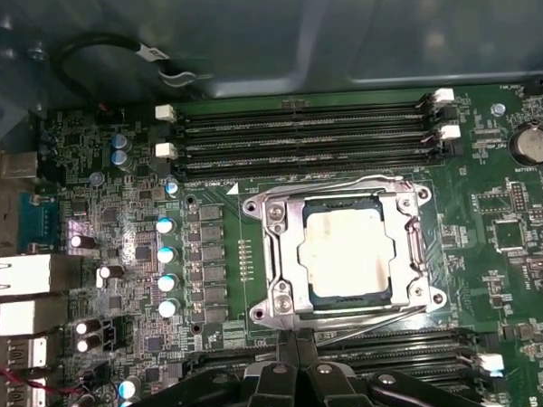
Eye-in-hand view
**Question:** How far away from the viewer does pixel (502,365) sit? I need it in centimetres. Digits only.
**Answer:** 16.6

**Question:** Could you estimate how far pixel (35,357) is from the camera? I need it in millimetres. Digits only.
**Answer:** 165

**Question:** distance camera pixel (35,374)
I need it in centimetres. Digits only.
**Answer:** 16.3

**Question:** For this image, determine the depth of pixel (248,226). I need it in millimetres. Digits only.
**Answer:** 193

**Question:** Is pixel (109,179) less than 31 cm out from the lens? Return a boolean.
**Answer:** true

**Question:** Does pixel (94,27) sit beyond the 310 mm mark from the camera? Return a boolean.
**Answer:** false

